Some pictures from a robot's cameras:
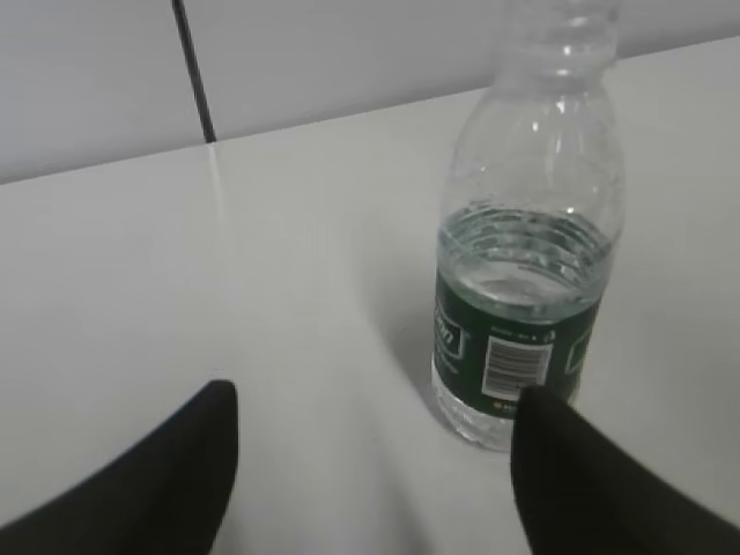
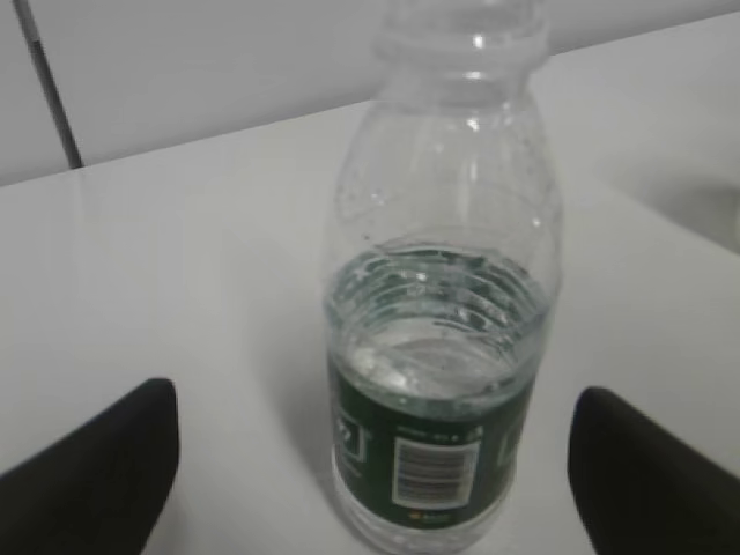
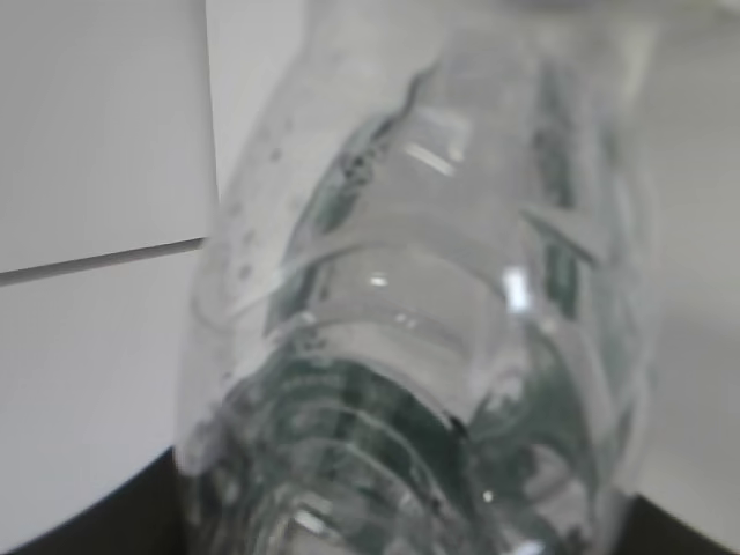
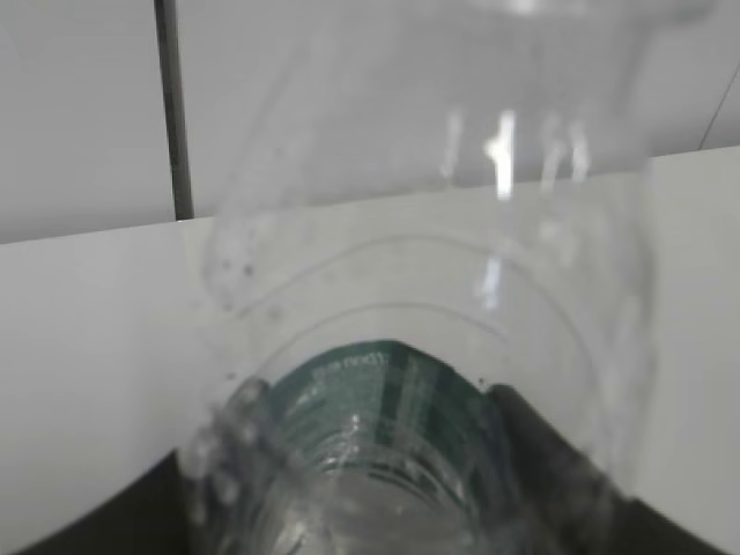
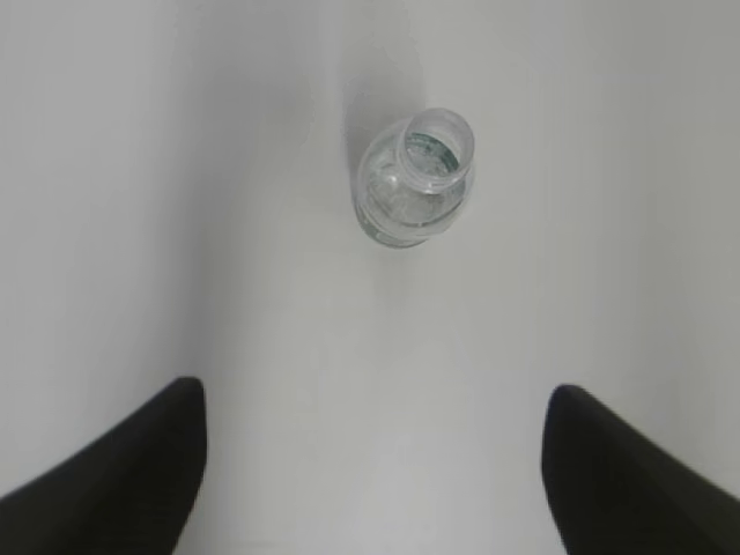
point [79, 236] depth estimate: 39.0 centimeters.
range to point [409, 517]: 37.9 centimeters.
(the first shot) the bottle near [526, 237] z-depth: 18.6 centimeters.
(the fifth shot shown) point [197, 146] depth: 39.8 centimeters.
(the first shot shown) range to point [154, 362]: 27.9 centimeters.
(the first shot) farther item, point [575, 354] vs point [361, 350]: Point [361, 350].
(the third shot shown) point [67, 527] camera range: 6.9 centimeters.
